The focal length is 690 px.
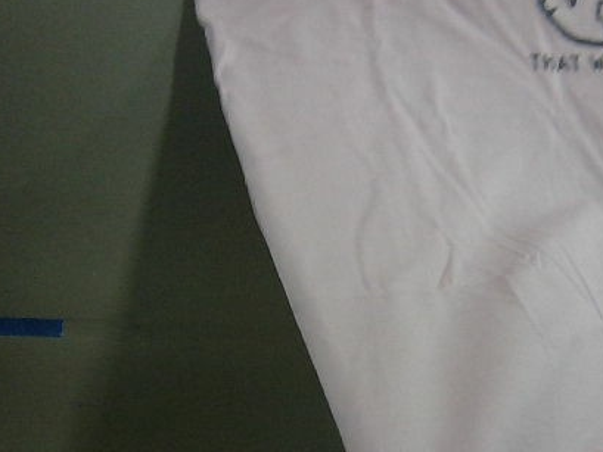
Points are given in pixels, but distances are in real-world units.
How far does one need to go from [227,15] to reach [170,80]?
49 mm

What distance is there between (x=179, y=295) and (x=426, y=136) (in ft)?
0.521

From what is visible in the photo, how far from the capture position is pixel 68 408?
0.369 m

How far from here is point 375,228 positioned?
0.339 meters

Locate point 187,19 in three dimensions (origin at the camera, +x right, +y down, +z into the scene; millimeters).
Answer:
(-59, -107, 375)

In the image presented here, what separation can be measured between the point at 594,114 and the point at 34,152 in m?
0.308

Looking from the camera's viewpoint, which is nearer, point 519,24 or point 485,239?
point 485,239

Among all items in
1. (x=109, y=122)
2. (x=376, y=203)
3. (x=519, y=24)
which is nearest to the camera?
(x=376, y=203)

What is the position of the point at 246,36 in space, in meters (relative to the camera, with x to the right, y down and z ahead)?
(-0.029, -0.104, 0.389)

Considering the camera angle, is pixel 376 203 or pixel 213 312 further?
pixel 213 312

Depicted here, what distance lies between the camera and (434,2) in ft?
1.297

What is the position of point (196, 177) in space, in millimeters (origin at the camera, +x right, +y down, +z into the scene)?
(-55, -26, 377)

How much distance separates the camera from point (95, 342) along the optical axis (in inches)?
14.58

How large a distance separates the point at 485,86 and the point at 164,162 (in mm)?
182

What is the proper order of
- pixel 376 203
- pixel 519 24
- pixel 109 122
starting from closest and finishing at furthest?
pixel 376 203, pixel 109 122, pixel 519 24

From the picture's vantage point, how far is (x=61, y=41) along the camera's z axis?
367 millimetres

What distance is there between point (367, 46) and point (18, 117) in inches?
7.31

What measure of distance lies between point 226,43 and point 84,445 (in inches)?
9.00

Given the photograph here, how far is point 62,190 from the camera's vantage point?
1.204ft

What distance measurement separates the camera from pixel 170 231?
37.5cm

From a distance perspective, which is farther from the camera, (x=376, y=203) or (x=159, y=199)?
(x=159, y=199)

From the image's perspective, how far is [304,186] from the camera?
0.347 meters

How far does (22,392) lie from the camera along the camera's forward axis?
0.365 m
